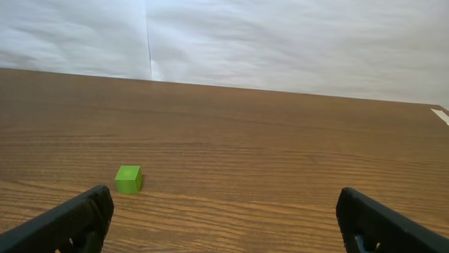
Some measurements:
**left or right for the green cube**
left

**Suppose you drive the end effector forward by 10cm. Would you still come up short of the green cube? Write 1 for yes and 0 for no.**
1

